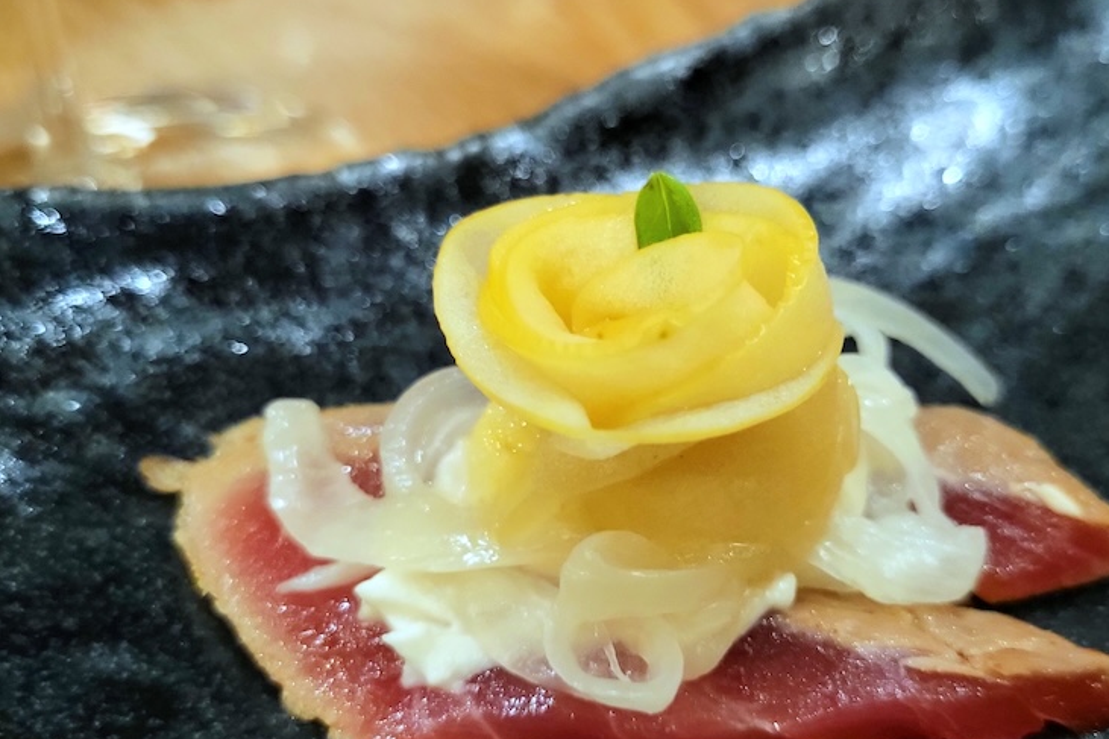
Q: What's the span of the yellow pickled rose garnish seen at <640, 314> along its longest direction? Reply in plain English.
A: That's around 3.5 centimeters.
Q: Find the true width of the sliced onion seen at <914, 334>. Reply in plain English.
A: 0.4 centimeters, roughly.
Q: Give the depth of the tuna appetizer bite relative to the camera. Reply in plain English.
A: Somewhere near 16.2 centimeters.
